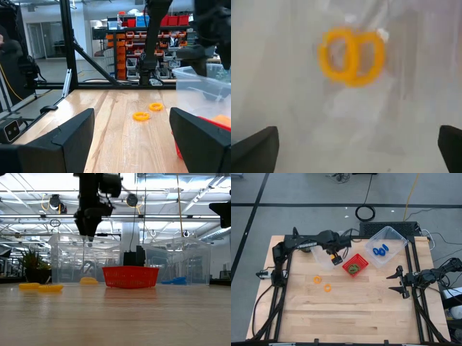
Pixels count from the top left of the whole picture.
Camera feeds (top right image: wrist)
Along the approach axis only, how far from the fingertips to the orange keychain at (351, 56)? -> Along the gripper's pointing direction, the orange keychain at (351, 56) lies ahead of the fingertips by 0.14 m.
